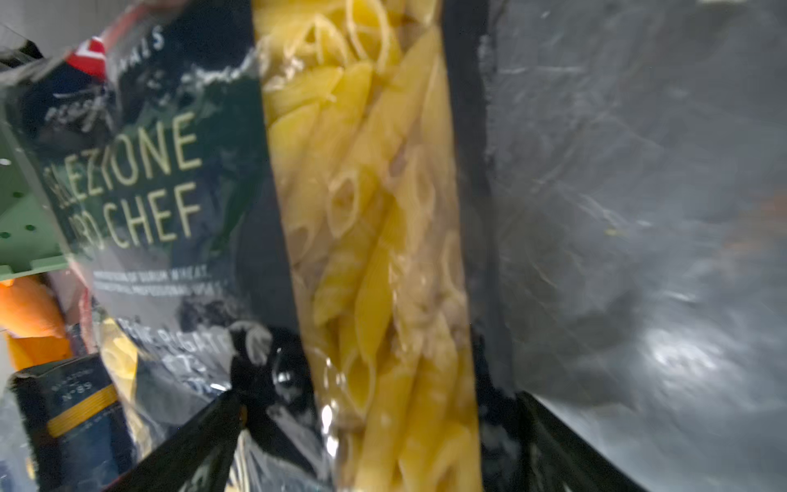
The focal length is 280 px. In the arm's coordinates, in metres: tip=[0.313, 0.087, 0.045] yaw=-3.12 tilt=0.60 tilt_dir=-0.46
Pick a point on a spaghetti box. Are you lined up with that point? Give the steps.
Spaghetti box: pixel (69, 448)
Where the gripper would land if lowered vertically: (373, 403)
Gap right in the picture ≈ -0.210 m
Gap up in the picture ≈ -0.091 m
Picture right, in the arm's axes = (cos(yaw), sin(yaw)) = (cos(-3.12), sin(-3.12)) = (-1.000, -0.022)
Picture up, in the arm's axes = (-sin(yaw), cos(yaw)) = (0.022, -1.000)
Move = gap right × picture right + gap up × picture up = -0.210 × (-1.000, -0.022) + (-0.091) × (0.022, -1.000) = (0.208, 0.096) m
Goal = tip + move = (0.313, 0.087) + (0.208, 0.096) = (0.521, 0.183) m
Distance to move = √(0.208² + 0.096²) = 0.229 m
Lined up (within 0.02 m)? 0.229 ≥ 0.02, so no
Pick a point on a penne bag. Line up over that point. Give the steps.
Penne bag: pixel (250, 154)
Where the gripper would land if lowered vertically: (373, 403)
Gap right in the picture ≈ -0.012 m
Gap up in the picture ≈ 0.075 m
Picture right, in the arm's axes = (cos(yaw), sin(yaw)) = (cos(-3.12), sin(-3.12)) = (-1.000, -0.022)
Picture up, in the arm's axes = (-sin(yaw), cos(yaw)) = (0.022, -1.000)
Move = gap right × picture right + gap up × picture up = -0.012 × (-1.000, -0.022) + 0.075 × (0.022, -1.000) = (0.014, -0.075) m
Goal = tip + move = (0.313, 0.087) + (0.014, -0.075) = (0.327, 0.012) m
Distance to move = √(0.014² + (-0.075)²) = 0.076 m
Lined up before the move (within 0.02 m)? 0.076 ≥ 0.02, so no
